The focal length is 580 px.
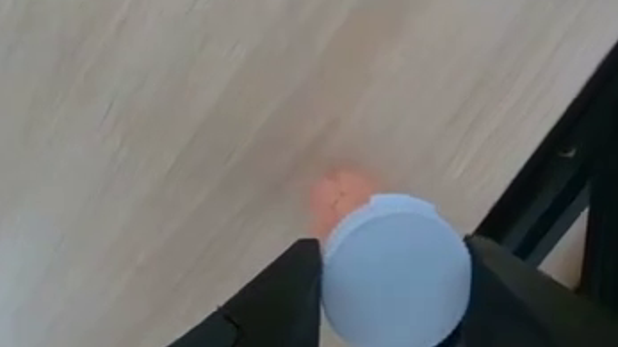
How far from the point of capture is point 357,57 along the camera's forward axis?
0.15 metres

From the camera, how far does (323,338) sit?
0.581 ft

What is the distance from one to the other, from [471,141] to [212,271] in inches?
3.23

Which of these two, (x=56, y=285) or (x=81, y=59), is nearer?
(x=81, y=59)

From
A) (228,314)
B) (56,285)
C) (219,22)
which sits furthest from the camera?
(56,285)

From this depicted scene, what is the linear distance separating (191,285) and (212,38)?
0.235ft

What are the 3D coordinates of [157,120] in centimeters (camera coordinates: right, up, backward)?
(-3.9, 1.4, -15.3)

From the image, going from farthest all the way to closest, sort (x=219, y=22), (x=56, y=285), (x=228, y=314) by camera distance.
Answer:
1. (x=56, y=285)
2. (x=219, y=22)
3. (x=228, y=314)

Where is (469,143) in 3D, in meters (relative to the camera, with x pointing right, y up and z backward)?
(0.044, 0.008, -0.159)

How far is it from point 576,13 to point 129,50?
0.378 feet

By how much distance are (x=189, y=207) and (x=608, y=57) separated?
128mm

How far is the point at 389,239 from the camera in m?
0.10

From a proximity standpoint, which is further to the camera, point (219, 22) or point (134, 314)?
point (134, 314)

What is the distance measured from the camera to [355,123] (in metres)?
0.16

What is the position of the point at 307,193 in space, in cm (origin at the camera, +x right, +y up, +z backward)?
(0.0, -0.5, -16.2)

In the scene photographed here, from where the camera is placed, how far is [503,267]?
9.0 centimetres

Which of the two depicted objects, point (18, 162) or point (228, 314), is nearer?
point (228, 314)

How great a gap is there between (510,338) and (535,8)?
99mm

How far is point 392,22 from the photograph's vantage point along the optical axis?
147mm

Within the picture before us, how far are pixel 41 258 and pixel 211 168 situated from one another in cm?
5.5

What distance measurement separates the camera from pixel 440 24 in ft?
0.48

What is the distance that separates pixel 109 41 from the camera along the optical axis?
14.6 cm

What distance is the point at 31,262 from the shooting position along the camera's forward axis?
16.6cm
